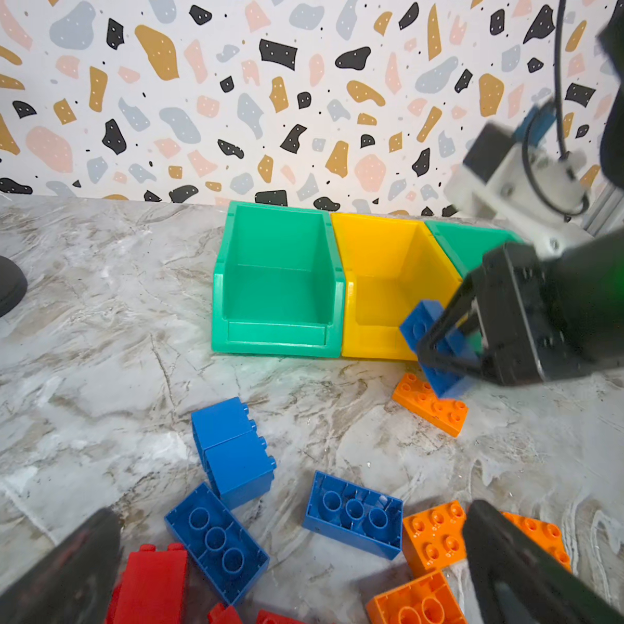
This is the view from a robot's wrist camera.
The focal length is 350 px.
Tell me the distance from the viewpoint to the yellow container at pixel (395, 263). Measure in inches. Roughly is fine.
The yellow container at pixel (395, 263) sits about 18 inches away.

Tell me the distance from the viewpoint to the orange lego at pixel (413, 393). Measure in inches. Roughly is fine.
The orange lego at pixel (413, 393) sits about 13 inches away.

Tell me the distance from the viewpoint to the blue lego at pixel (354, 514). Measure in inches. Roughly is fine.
The blue lego at pixel (354, 514) sits about 10 inches away.

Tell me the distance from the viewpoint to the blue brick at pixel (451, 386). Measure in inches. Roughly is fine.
The blue brick at pixel (451, 386) sits about 10 inches away.

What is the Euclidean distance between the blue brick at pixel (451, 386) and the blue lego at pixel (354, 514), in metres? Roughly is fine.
I'd say 0.11 metres.

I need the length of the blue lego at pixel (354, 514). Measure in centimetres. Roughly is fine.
It measures roughly 6 centimetres.

